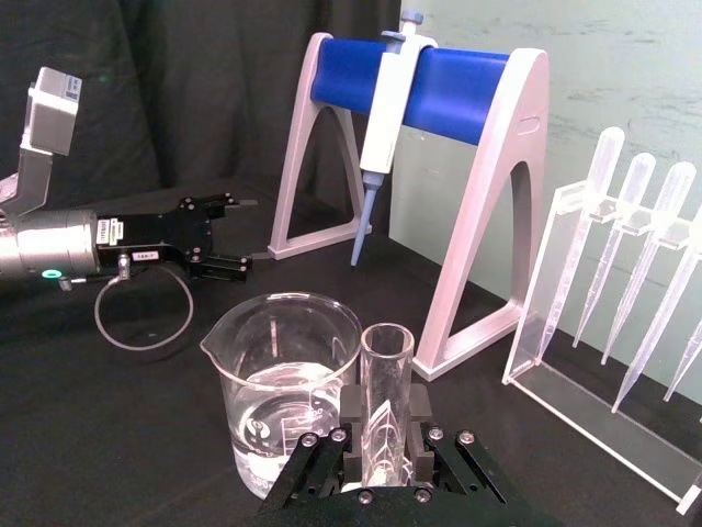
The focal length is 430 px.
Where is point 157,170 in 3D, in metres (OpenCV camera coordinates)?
(-0.354, -0.172, 0.788)

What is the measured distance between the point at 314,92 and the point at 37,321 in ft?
1.306

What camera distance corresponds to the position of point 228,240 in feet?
2.083

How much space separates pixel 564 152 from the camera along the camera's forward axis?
70.4 centimetres

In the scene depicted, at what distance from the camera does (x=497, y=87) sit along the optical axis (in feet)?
1.051

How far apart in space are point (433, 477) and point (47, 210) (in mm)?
797

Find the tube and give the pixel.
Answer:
[384, 396]

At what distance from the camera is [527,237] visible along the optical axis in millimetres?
413

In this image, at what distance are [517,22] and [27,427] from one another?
32.66 inches

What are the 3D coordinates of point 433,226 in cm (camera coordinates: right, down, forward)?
(19.1, -8.6, 98.9)

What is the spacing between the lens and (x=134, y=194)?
2.547 ft

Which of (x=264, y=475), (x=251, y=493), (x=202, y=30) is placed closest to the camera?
(x=264, y=475)

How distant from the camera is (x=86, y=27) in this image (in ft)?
2.052

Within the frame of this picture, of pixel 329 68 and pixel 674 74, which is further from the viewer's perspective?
pixel 674 74

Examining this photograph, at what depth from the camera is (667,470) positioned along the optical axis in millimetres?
321

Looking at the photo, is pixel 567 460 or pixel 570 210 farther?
pixel 567 460

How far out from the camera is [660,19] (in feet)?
1.832

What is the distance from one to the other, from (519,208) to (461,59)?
0.460 ft
